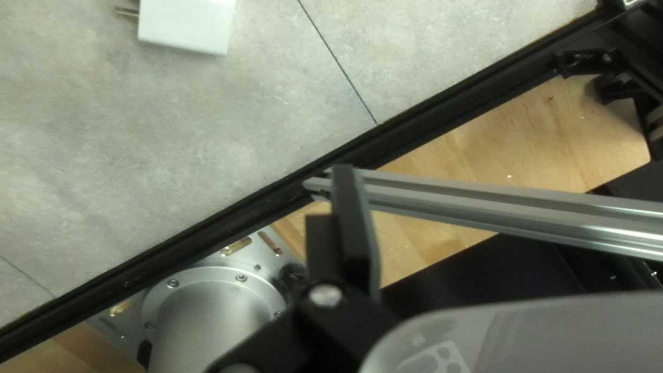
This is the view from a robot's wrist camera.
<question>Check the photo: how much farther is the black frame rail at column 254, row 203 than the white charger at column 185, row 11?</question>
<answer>11 cm</answer>
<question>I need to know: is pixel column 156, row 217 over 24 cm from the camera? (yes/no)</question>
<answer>yes</answer>
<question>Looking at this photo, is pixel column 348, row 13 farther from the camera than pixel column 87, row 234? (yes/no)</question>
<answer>no</answer>
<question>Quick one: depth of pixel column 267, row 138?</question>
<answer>40 cm</answer>
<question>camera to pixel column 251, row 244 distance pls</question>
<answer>46 cm</answer>
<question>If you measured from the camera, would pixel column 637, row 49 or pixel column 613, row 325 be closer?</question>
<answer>pixel column 613, row 325</answer>
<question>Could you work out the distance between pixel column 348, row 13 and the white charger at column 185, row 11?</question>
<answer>10 cm</answer>
